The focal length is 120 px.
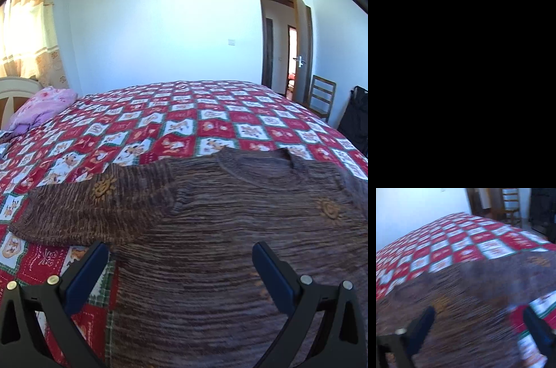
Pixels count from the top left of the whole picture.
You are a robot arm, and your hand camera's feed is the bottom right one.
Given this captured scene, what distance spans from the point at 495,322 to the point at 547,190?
6.182ft

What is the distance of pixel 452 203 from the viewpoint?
6.366ft

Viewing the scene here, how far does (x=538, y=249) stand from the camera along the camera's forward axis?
0.295 m

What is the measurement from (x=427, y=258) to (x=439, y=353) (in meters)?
0.380

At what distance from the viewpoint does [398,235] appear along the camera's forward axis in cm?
190.8

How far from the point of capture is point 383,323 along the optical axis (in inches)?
9.84

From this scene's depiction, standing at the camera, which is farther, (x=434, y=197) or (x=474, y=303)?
(x=434, y=197)

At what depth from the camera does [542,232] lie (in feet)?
4.921

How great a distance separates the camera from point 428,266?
414mm

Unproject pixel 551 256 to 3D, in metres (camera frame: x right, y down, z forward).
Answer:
(0.229, -0.056, 0.252)

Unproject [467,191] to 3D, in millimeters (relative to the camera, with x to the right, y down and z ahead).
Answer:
(-24, -1730, 1882)

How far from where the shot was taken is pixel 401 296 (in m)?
0.315

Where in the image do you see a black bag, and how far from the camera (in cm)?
(543, 204), 118.6 cm

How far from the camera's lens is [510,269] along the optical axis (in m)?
0.258

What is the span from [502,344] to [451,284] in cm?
17.7

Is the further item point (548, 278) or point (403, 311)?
point (403, 311)

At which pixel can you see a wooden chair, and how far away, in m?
(509, 204), 1.780 m

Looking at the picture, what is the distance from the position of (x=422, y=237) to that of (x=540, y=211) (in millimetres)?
1704

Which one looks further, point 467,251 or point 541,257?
point 467,251
